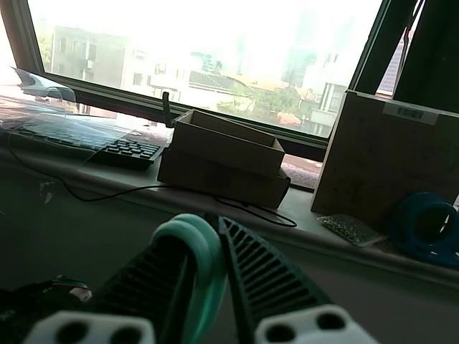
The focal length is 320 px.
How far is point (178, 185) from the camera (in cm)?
49.2
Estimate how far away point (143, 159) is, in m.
0.533
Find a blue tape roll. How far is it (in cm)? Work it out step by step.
Location: (427, 226)
Edge pixels: (422, 192), (422, 260)
Apparent size = 260 − 192 = 68 px
Real size ≈ 10.3 cm
Depth = focal length × real size ÷ apparent size = 320 × 10.3 ÷ 68 = 48.5 cm
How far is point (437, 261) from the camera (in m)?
0.459
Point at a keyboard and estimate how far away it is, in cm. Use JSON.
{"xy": [115, 150], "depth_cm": 54.1}
